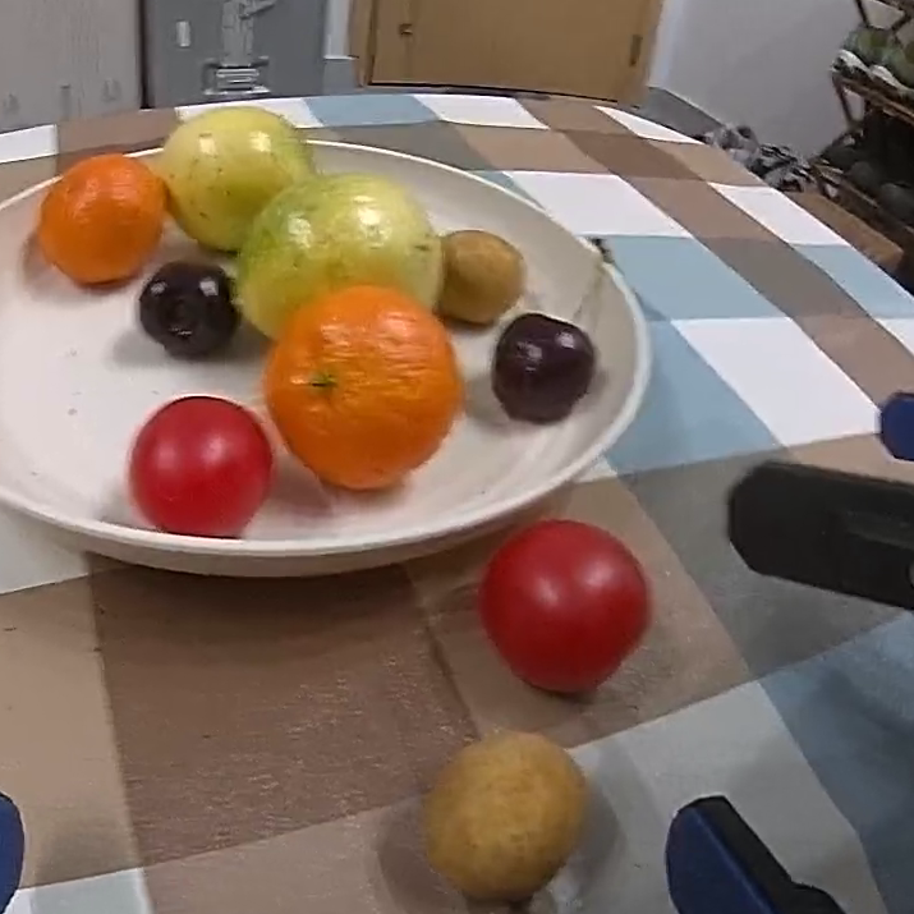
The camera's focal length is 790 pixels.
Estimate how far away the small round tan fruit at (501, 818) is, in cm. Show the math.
True size ~ 2.7 cm
Endpoints: (447, 884), (562, 746)
Apparent size = sqrt((562 - 447)**2 + (884 - 746)**2) = 180 px
Distance = focal length * true size / apparent size = 790 * 2.7 / 180 = 11.8 cm
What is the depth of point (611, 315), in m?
0.199
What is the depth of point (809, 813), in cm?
13.2
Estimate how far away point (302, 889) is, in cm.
12.1
